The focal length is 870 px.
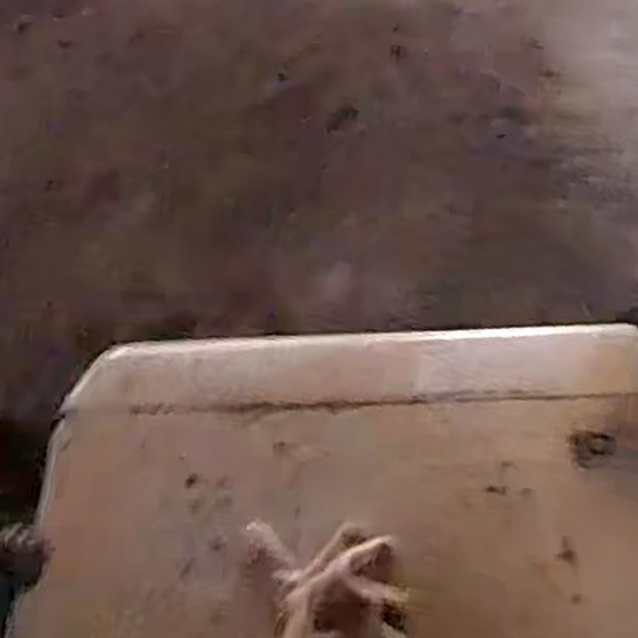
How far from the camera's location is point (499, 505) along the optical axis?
851 mm

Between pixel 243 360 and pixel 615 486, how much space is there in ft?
1.287

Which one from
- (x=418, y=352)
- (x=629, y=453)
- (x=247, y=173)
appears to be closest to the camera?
(x=629, y=453)

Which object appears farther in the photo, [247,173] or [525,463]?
[247,173]

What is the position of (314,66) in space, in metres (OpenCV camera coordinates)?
(-0.010, -0.616, 2.066)

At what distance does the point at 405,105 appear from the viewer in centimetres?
209.8

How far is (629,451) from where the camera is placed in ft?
2.743

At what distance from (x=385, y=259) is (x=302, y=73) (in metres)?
0.496

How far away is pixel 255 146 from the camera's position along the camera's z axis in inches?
80.14

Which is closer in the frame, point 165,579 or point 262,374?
point 165,579

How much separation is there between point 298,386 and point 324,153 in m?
1.230

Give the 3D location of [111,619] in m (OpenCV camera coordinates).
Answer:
(-0.188, 0.269, 0.832)

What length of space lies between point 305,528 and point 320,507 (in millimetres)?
26

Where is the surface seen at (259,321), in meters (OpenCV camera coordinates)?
(-0.137, 0.004, 2.030)

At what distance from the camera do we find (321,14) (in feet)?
6.796

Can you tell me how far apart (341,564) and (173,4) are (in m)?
1.591

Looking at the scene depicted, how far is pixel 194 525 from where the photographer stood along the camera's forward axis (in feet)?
2.794

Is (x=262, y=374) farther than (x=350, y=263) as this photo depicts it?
No

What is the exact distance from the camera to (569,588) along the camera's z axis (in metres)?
0.826

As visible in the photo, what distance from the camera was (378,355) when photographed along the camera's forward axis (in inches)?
36.56

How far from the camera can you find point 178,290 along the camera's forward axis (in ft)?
6.668

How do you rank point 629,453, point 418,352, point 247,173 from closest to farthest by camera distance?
point 629,453, point 418,352, point 247,173

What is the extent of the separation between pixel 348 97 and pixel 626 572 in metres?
1.489
